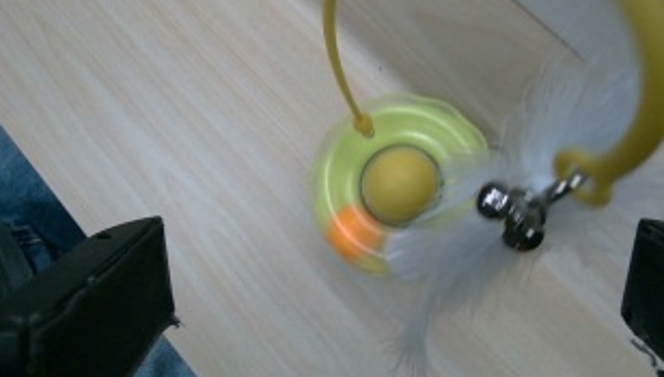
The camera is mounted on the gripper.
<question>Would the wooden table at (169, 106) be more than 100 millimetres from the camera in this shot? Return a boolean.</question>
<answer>true</answer>
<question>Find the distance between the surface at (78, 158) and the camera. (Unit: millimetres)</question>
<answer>roughly 310 millimetres</answer>
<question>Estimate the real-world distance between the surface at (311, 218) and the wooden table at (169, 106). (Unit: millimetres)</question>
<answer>roughly 118 millimetres</answer>
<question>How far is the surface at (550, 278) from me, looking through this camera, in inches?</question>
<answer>roughly 9.4 inches</answer>
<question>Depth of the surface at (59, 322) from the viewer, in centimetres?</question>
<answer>roughly 6.1 centimetres</answer>
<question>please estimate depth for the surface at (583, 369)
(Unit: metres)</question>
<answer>roughly 0.231 metres</answer>
